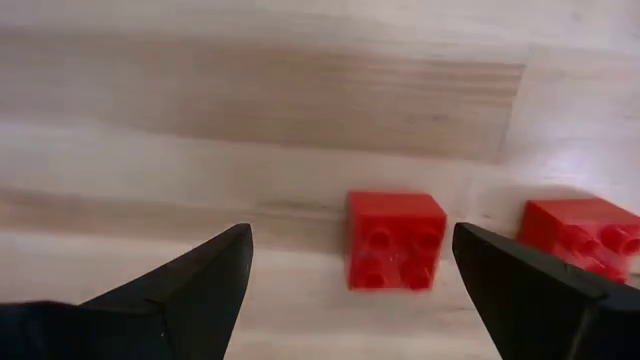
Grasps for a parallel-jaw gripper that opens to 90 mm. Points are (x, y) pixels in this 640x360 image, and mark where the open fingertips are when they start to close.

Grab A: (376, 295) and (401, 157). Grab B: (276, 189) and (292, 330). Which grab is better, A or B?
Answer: A

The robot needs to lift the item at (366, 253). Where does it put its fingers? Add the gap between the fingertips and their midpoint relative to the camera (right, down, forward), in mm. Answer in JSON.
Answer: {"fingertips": [[317, 232], [453, 232]], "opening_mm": 55, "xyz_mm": [24, 21, 130]}

